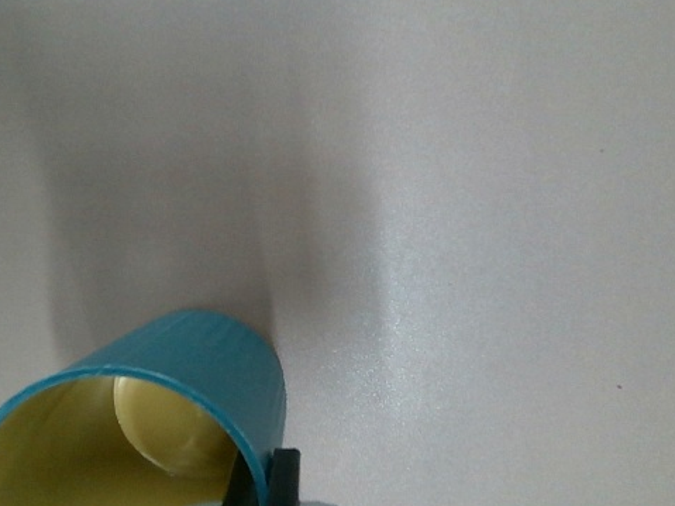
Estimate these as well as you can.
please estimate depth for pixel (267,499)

13.0 cm

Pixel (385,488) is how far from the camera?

23.5 cm

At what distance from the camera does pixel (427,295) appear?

22.9 cm

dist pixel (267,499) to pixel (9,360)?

15.3 cm

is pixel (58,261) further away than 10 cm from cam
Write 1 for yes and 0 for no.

1

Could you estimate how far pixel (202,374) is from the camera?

14.2 cm

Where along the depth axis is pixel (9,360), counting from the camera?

22.1 cm

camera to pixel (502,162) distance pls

22.6 cm

